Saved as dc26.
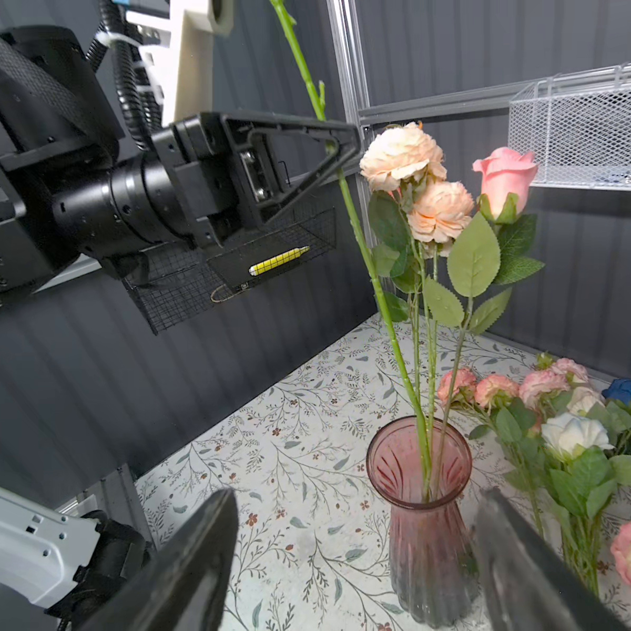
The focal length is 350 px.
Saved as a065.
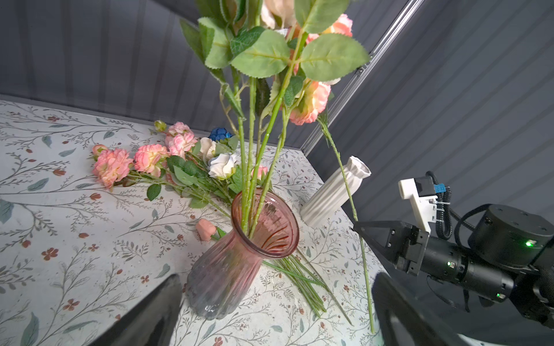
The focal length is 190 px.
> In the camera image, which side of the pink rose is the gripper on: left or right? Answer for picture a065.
right
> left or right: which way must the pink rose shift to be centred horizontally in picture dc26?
left
